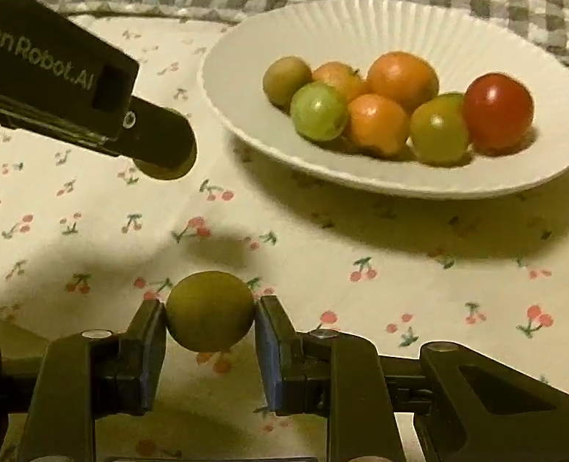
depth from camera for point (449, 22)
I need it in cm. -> 34.1 cm
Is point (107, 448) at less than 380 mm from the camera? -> yes
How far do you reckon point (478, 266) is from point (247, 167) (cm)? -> 12.4 cm
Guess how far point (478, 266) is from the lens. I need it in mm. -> 225 mm
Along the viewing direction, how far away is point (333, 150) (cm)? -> 26.0 cm
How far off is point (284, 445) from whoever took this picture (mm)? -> 168 mm
